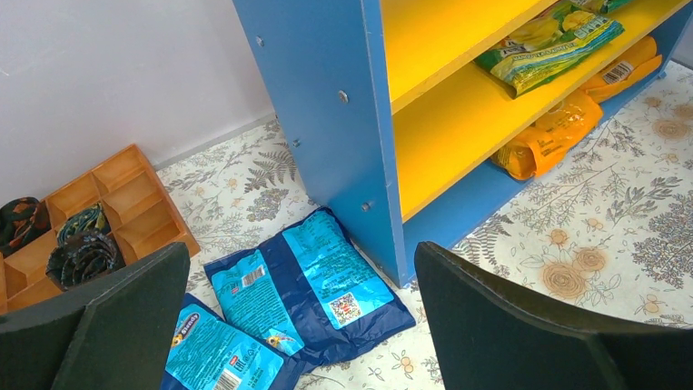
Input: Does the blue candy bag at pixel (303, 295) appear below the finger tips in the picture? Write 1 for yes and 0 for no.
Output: 1
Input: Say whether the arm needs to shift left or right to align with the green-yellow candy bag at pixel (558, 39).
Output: Right
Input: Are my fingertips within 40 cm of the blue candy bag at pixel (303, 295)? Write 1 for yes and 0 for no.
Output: 1
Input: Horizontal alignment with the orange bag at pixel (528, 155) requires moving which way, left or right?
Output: Right
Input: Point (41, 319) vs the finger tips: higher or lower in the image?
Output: Lower
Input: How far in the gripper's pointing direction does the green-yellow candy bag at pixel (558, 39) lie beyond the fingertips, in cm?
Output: 31.6 cm
